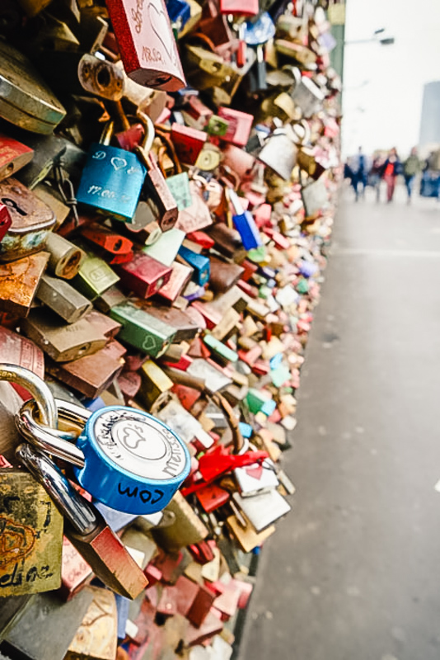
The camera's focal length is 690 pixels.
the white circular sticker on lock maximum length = 4.0 centimeters.
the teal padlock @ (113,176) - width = 3.6 centimeters.
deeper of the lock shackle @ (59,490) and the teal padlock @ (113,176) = The teal padlock.
